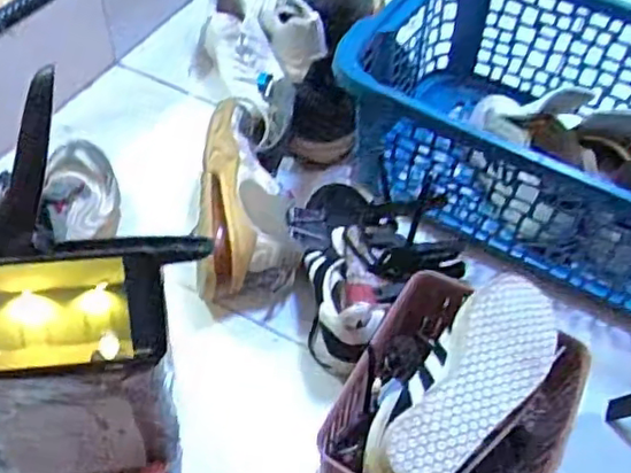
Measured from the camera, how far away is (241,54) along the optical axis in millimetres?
973

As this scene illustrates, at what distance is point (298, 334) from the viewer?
75.2cm

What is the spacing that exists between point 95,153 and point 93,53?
9.32 inches

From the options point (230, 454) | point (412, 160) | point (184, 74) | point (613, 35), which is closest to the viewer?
point (230, 454)

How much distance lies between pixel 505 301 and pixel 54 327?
40.2cm

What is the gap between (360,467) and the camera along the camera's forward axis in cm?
58.9

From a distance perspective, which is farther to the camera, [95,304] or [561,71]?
[561,71]

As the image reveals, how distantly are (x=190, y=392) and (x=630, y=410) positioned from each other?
0.457 meters

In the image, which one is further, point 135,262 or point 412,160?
point 412,160

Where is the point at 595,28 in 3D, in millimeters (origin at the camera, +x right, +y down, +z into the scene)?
(367, -272, 945)

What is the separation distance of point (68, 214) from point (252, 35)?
40.7 cm

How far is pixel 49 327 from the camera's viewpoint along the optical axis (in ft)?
1.408

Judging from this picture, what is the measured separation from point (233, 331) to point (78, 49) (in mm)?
489

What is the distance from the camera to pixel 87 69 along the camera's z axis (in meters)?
0.984

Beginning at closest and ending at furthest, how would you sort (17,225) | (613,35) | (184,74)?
(17,225) → (613,35) → (184,74)

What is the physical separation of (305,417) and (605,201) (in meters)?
0.383

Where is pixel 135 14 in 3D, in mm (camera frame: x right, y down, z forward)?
(-282, -340, 1055)

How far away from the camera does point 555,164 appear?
29.06 inches

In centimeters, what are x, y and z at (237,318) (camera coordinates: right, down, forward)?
(-9.1, 9.5, 75.5)

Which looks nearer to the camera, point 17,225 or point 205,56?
point 17,225

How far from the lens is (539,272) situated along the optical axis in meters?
0.814

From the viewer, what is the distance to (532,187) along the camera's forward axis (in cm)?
74.7

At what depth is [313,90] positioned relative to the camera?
0.911m
